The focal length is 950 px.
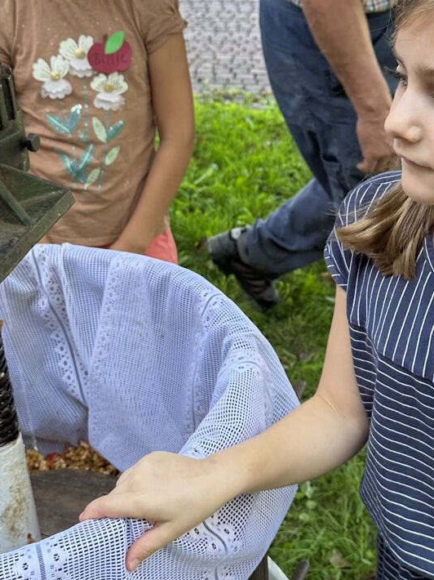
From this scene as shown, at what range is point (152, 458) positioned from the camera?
45.8 inches

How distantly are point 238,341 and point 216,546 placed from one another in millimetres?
333

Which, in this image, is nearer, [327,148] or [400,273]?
[400,273]

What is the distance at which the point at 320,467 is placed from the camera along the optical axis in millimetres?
1442

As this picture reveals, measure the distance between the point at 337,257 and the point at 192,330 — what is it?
0.30 metres

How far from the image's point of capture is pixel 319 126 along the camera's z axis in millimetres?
2908

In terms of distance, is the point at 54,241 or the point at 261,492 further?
the point at 54,241

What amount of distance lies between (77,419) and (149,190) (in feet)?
2.23

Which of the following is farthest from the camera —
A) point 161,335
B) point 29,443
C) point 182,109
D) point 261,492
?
point 182,109

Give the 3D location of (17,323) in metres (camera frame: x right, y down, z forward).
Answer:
(-0.38, 0.06, 1.83)

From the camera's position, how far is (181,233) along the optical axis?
4.07 metres

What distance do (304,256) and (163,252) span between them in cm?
89

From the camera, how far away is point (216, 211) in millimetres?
4210

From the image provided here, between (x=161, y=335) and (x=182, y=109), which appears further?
(x=182, y=109)

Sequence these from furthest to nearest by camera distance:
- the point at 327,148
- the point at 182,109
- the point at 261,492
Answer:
the point at 327,148 > the point at 182,109 > the point at 261,492

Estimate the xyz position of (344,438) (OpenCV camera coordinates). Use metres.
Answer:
(0.20, 0.23, 1.50)

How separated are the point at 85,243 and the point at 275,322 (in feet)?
4.32

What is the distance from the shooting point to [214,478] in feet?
3.89

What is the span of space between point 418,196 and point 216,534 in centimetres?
49

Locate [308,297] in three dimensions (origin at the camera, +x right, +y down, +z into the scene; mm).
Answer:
(354, 29, 3675)

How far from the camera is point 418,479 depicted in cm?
140

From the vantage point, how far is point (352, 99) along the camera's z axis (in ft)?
8.46

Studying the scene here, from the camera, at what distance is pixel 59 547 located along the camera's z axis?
3.44 feet
